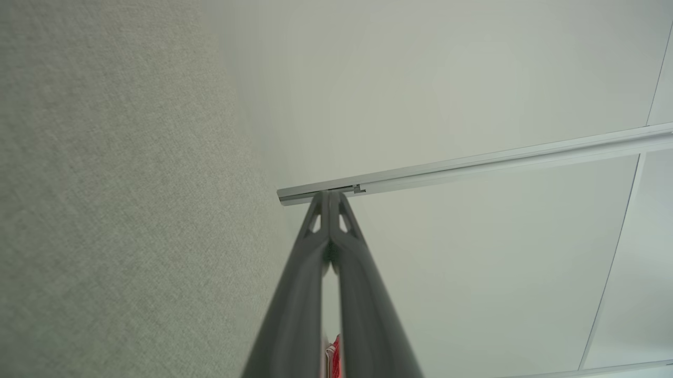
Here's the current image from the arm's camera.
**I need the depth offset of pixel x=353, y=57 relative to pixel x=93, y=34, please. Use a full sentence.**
The depth gap between pixel x=93, y=34 and the farther pixel x=353, y=57 is 45.4 centimeters.

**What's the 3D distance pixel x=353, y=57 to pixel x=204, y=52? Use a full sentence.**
The segment joining pixel x=353, y=57 and pixel x=204, y=52 has a length of 39.8 centimeters.

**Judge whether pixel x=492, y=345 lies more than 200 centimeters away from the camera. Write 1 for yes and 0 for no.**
0

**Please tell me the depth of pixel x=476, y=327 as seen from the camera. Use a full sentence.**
Relative to the camera, pixel x=476, y=327 sits at a depth of 102.1 centimeters.

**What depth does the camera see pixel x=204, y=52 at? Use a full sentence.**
The distance between the lens and pixel x=204, y=52 is 30.6 centimeters.

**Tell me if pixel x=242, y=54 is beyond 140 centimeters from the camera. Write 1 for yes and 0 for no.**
0

